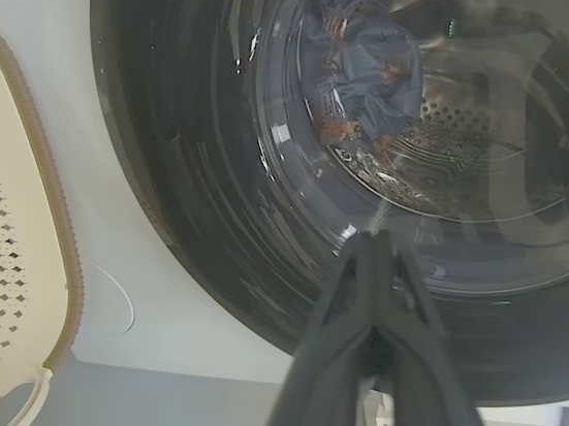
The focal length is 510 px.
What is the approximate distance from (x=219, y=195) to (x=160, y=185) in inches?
1.71

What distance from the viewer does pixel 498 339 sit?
377 millimetres

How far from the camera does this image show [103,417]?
69.7cm

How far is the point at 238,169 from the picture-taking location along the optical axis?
373 mm

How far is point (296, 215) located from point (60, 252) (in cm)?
19.5

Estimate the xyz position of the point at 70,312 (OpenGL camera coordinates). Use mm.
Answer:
(-169, -79, -458)

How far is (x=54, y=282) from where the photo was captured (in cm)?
45.6

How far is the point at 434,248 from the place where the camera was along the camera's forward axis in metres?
0.41

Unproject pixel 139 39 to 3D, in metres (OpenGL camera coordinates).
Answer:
(-0.089, 0.109, -0.327)

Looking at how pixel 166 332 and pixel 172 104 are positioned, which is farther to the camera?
pixel 166 332

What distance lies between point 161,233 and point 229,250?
0.05 m

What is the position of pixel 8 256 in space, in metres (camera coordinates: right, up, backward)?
(-0.218, -0.033, -0.458)

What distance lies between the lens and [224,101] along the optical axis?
347 mm

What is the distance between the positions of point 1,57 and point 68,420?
43.1cm

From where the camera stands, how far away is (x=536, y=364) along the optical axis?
0.37 metres

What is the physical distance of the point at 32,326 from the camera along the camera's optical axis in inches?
18.02

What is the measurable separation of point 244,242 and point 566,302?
9.60 inches

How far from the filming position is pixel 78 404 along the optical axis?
65.7 centimetres

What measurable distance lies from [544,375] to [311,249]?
20.3cm

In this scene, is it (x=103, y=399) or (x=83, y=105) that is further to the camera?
(x=103, y=399)
